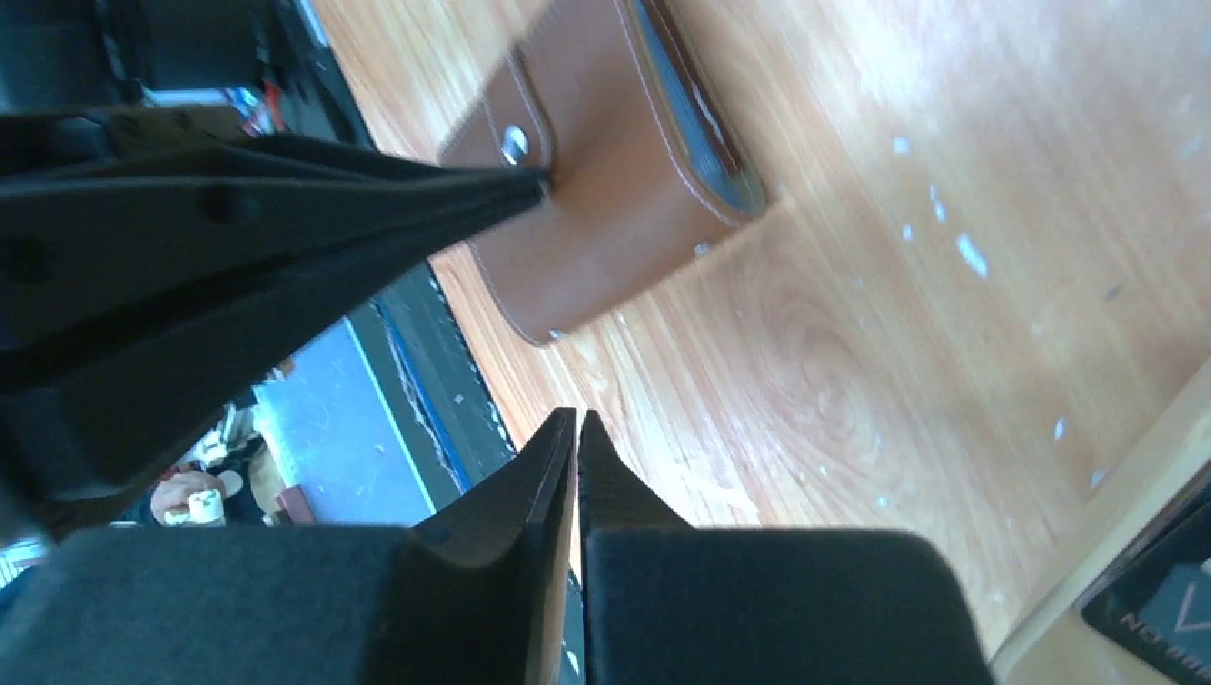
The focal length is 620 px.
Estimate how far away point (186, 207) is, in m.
0.111
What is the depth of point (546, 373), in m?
0.249
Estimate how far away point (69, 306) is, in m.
0.095
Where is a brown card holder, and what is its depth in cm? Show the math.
Pixel: (594, 110)
Edges: (525, 38), (648, 286)
Size in the image = sqrt((648 - 525)^2 + (286 - 38)^2) = 277 px
True size ≈ 7.5 cm
Distance from the camera = focal length * true size / size in the image = 620 * 7.5 / 277 = 16.8 cm
